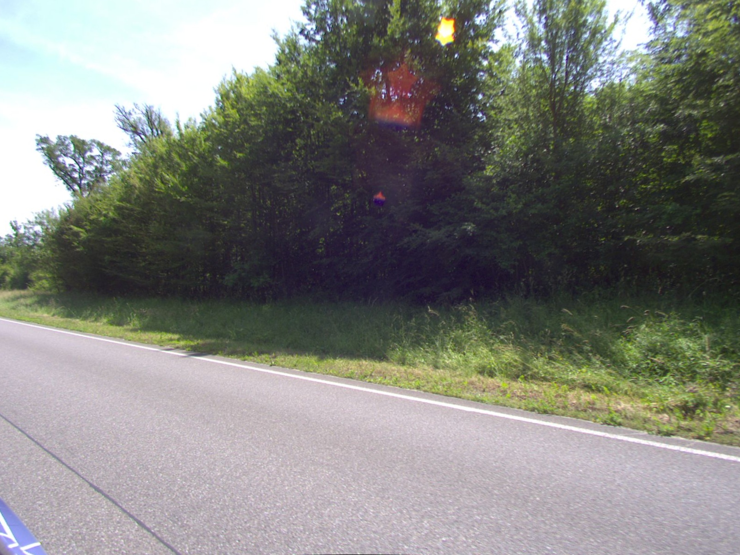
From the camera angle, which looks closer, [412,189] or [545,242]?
[545,242]

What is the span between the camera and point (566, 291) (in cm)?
1205

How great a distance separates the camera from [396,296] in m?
16.3

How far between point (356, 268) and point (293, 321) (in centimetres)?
274

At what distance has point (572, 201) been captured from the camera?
11460 millimetres

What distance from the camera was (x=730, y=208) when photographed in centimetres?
1004

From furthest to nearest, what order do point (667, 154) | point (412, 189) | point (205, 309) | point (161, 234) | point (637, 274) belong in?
1. point (161, 234)
2. point (205, 309)
3. point (412, 189)
4. point (637, 274)
5. point (667, 154)

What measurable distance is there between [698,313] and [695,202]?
9.15 ft

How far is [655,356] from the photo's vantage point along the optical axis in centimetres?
775

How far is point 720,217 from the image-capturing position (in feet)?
33.3

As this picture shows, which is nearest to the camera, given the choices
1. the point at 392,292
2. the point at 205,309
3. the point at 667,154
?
the point at 667,154

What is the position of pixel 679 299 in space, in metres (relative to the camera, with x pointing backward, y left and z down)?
(-10.11, -6.66, 0.47)

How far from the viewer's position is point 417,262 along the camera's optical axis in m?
14.8

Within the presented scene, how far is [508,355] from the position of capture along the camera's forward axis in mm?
8830

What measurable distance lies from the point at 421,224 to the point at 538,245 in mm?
3843

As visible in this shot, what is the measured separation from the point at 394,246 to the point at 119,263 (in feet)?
86.1

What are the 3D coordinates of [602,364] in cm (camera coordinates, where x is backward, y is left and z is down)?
(-768, -383, 139)

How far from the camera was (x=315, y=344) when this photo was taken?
38.0 feet

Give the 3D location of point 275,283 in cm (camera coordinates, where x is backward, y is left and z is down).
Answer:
(-1952, 403, 24)

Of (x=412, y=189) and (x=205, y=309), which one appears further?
(x=205, y=309)

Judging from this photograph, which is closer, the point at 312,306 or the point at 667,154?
the point at 667,154

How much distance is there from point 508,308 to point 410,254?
4.25 meters

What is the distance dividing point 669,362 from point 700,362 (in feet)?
1.40
